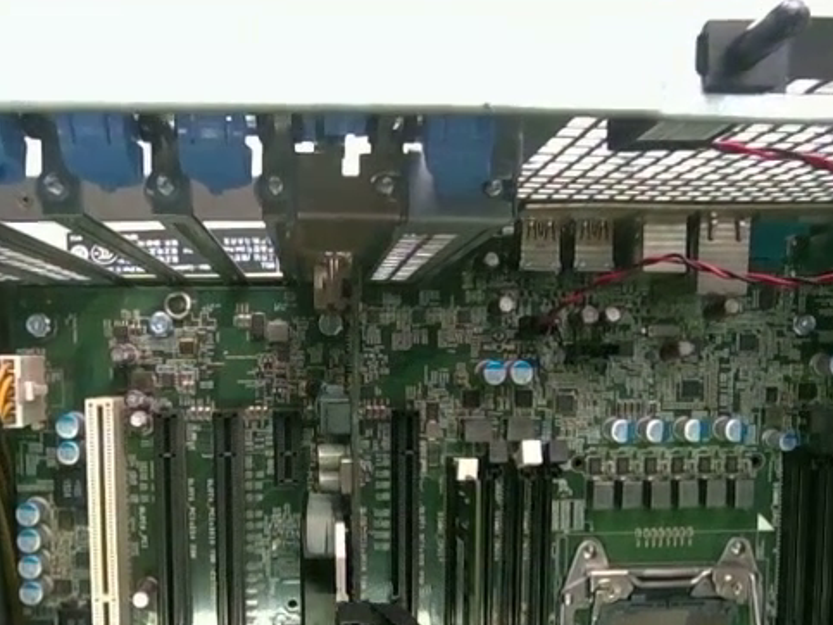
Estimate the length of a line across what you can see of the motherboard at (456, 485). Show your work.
Actual span ≈ 27.4 cm
Opposite edges: (18, 469), (782, 498)
Span in pixels = √((782 − 18)² + (498 − 469)²) = 765 px
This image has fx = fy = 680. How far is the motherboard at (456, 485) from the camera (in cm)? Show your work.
Distance = focal length × actual span ÷ span in pixels = 680 × 27.4 ÷ 765 = 24.4 cm
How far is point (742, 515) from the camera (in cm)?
24.6
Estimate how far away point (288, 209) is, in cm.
12.6
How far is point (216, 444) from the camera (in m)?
0.235
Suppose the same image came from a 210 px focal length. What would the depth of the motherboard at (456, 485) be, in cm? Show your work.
Distance = focal length × actual span ÷ span in pixels = 210 × 27.4 ÷ 765 = 7.5 cm
